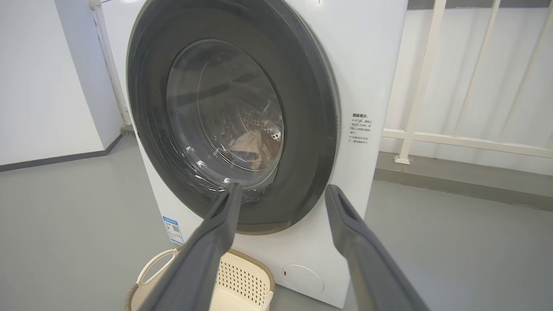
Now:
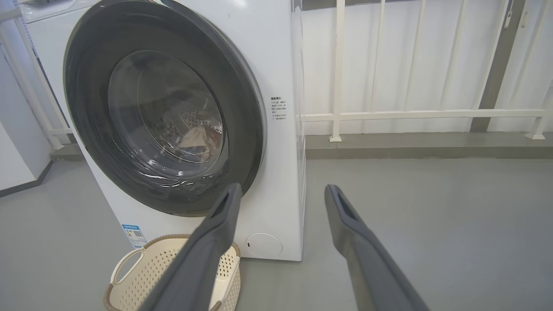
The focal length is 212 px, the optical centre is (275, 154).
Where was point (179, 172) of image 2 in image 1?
[226, 179]
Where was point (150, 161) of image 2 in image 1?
[199, 162]
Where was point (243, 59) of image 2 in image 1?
[327, 61]
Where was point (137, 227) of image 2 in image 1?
[176, 223]
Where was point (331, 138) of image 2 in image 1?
[396, 158]
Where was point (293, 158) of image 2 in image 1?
[364, 193]
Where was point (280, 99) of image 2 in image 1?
[364, 117]
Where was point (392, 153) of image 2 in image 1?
[472, 191]
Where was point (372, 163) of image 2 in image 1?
[444, 198]
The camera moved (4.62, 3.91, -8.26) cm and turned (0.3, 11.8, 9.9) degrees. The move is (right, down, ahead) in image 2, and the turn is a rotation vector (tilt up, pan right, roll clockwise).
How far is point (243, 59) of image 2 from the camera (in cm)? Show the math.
In image 1: (327, 61)
Lens distortion: small
Without the rotation = (327, 61) rotated by (-0.3, -11.8, -9.9) degrees = (266, 61)
Disparity in x = 266 - 243 = 23 px
Pixels from centre = 266 - 275 = -9 px
Depth = (focal length * move right - pixels from centre * move ahead) / disparity = (212 * 4.62 - (-9) * (-8.26)) / 23 = (979.44 - 74.34) / 23 = 905.1 / 23 = 39.4 cm
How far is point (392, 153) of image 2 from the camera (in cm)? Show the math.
In image 1: (472, 191)
Lens distortion: too large to triangulate
Depth by eye: about 120.4 cm
